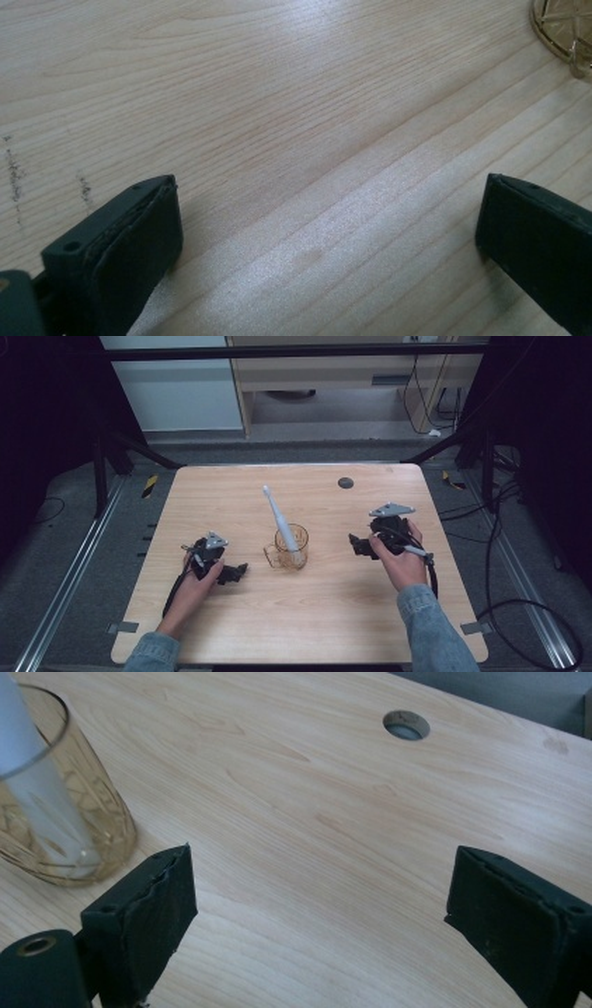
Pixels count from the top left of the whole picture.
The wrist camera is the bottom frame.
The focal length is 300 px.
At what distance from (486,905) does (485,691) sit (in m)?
1.73

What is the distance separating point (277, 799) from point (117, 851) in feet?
0.41

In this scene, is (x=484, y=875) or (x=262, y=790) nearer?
(x=484, y=875)

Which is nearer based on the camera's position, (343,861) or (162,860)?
(162,860)

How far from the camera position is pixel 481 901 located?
0.08 meters

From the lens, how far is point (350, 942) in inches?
7.72

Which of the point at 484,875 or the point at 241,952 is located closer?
the point at 484,875

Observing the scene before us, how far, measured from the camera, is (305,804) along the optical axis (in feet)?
0.84

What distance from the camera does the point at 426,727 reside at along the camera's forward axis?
32.0 cm

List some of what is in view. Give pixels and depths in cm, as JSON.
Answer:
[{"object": "mug", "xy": [61, 820], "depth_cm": 15.6}, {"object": "toothbrush handle", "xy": [28, 785], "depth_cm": 13.3}]

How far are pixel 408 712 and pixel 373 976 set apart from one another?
27.8 centimetres

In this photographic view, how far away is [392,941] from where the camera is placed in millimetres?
198

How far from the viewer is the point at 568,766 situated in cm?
29.9

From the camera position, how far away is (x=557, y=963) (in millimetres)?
61

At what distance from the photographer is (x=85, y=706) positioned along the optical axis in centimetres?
30.6

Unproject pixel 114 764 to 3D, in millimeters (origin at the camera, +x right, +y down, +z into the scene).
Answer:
(-159, -66, 267)

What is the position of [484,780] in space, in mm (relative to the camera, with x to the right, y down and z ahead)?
(176, -55, 281)

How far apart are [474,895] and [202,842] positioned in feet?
0.62
